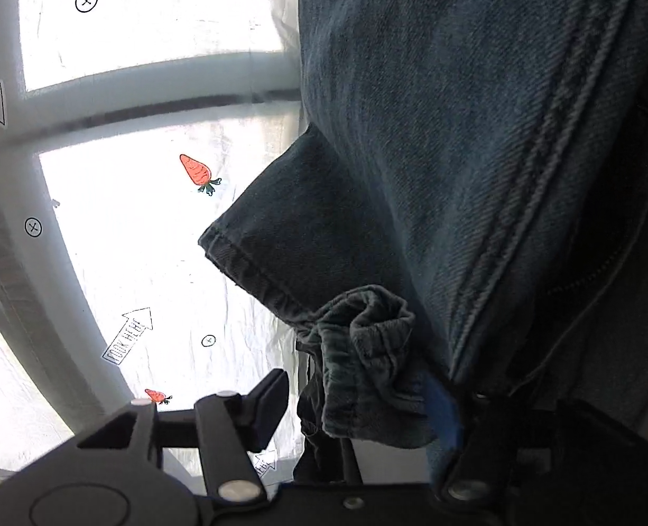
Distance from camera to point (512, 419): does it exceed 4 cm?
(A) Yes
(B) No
A
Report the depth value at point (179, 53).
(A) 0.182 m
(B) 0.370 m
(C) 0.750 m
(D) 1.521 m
B
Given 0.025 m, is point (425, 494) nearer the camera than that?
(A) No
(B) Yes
A
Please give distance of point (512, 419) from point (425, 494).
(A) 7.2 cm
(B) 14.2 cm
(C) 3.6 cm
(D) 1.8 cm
C
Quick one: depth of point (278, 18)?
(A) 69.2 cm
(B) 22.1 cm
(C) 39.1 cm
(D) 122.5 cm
C
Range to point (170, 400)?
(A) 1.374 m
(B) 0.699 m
B
